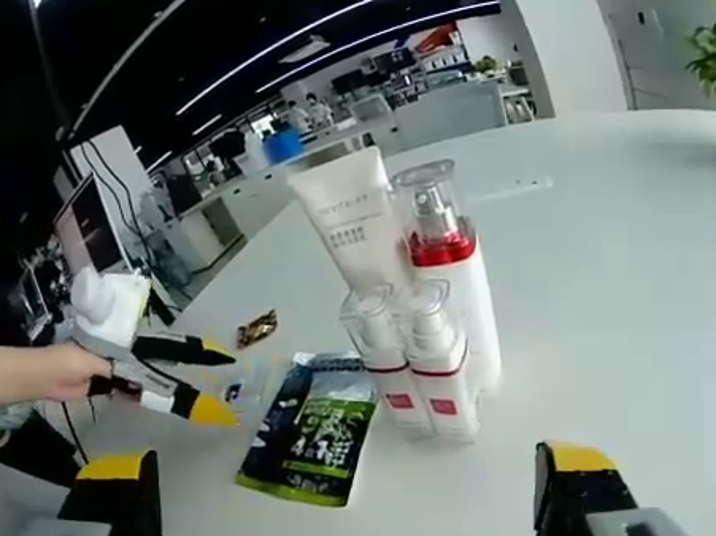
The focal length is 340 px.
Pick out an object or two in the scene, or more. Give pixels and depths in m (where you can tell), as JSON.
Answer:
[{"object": "round white table", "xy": [634, 289]}, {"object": "white tube", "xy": [348, 218], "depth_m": 0.196}, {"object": "red band", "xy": [442, 249]}, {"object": "green packet", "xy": [316, 432], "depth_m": 0.247}]

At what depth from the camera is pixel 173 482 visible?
9.66 inches

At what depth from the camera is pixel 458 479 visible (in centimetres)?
17.4

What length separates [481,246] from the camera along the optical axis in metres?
0.400

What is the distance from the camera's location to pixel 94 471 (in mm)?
59

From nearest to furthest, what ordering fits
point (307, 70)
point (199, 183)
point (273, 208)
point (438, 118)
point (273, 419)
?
point (273, 419) → point (438, 118) → point (273, 208) → point (199, 183) → point (307, 70)

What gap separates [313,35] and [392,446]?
557.0cm

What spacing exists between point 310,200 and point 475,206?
38.1cm

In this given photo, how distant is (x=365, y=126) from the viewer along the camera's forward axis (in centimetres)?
260.2

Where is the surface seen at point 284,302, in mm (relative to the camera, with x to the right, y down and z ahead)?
(-108, 50, 485)

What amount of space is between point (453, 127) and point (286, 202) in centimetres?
191.8

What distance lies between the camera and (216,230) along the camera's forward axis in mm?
3472

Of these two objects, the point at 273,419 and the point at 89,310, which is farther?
the point at 273,419

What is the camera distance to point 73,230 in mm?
588

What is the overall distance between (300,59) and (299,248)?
517.4 centimetres

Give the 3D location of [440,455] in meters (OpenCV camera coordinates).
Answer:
(0.057, 0.125, 0.194)

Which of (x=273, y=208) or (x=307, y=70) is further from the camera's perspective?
(x=307, y=70)

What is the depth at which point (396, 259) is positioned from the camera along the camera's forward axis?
7.92 inches
